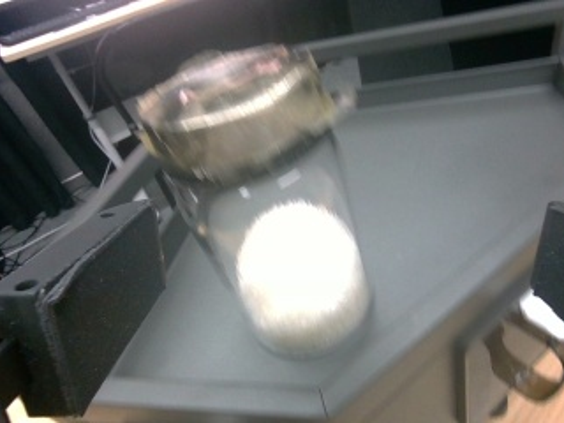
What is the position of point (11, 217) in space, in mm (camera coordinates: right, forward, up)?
(-1587, 2389, -36)

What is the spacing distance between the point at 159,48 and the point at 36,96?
0.953 m

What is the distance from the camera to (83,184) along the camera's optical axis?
2.605 m

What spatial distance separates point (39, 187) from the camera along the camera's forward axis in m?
2.425

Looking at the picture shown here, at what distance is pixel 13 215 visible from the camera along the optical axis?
2383 millimetres

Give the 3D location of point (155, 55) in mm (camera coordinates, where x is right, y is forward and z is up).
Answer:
(-567, 1785, 708)

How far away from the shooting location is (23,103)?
230.6 centimetres

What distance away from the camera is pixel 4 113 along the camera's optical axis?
2.247 metres

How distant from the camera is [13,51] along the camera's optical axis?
167.3 centimetres

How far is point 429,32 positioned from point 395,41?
0.088 feet

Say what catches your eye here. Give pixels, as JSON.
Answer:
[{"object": "jar", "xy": [282, 238]}]

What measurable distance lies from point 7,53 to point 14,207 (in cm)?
103.7

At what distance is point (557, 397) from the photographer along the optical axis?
0.652 feet

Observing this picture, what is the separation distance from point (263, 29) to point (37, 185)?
1658mm

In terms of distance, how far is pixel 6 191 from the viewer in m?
2.356
